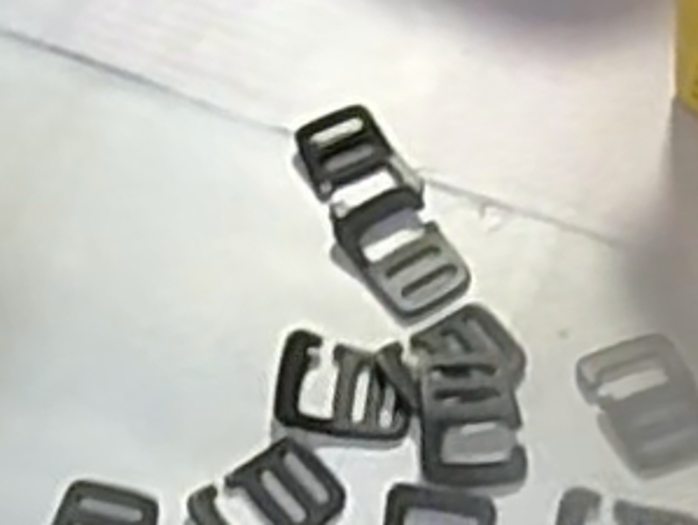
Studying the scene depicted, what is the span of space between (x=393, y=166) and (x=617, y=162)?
0.08 m

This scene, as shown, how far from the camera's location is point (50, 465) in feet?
1.53

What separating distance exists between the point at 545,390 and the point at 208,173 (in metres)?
0.14

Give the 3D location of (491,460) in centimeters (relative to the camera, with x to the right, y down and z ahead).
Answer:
(4.4, 6.2, 47.2)

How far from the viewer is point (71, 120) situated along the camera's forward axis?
530 mm

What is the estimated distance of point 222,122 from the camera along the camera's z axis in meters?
0.54

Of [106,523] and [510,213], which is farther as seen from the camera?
[510,213]

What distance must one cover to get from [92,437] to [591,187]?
7.49 inches

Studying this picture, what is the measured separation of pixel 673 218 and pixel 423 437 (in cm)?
12.4

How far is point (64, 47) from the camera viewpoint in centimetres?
54.7

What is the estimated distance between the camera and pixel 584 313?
0.50 meters

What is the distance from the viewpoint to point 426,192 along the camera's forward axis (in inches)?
20.62

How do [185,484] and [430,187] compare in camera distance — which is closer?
[185,484]

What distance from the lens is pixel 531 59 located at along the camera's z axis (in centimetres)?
56.0

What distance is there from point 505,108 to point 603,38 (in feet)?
0.16

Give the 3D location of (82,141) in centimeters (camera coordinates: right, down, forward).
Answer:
(-9.2, -4.2, 52.7)

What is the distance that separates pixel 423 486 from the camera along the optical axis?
46.4 centimetres

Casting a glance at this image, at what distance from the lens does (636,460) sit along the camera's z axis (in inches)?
18.80

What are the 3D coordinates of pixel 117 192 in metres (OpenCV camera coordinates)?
(-0.079, -0.024, 0.520)

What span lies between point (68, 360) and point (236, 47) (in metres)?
0.14
